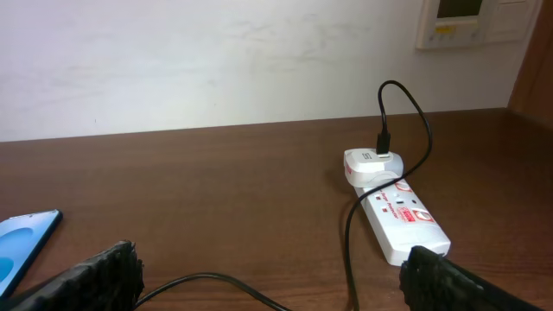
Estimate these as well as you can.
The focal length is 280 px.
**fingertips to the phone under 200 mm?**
no

